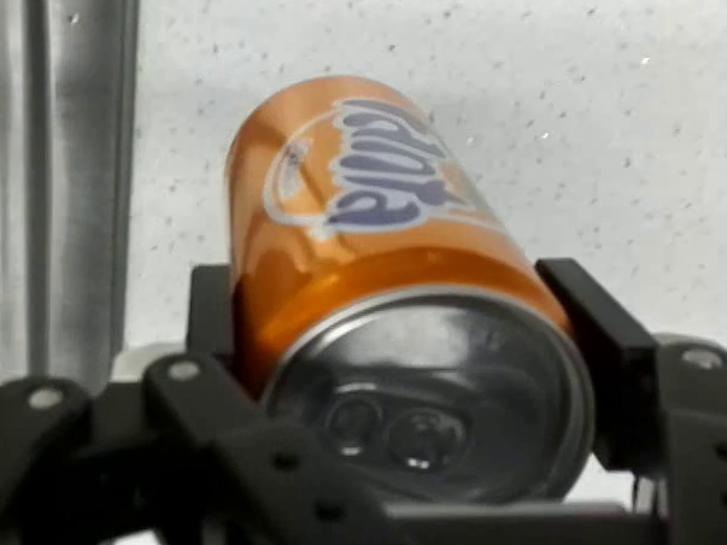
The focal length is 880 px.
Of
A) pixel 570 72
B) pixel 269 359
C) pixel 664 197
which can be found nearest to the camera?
pixel 269 359

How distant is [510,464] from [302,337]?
4.1 centimetres

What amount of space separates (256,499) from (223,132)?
0.229 m

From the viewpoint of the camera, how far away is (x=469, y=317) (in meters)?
0.139

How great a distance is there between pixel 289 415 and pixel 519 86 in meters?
0.212

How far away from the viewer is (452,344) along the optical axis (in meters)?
0.141

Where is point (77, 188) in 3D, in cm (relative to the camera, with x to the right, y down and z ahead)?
(-10.0, -2.9, 29.6)

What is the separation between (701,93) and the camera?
0.339 m

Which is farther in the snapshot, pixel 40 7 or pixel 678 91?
pixel 678 91

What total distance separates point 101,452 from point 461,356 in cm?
5.8

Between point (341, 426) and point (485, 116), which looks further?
point (485, 116)

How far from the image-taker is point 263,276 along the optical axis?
0.498 feet

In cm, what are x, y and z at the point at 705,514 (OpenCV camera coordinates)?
(3.2, 2.3, 9.2)

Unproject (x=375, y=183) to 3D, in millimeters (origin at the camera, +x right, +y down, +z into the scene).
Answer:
(2, -16, 159)

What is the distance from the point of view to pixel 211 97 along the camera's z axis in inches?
11.65

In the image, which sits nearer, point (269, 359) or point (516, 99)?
point (269, 359)

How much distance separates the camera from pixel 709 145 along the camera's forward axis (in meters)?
0.351

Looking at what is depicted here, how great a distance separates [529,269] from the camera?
0.490 feet

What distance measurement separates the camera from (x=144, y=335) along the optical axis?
0.336m

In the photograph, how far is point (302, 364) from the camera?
0.451 feet

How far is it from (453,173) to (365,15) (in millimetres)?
140

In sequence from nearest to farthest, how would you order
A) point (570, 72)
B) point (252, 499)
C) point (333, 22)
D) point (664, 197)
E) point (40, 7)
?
point (252, 499), point (40, 7), point (333, 22), point (570, 72), point (664, 197)

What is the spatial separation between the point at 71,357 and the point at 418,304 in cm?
22.8
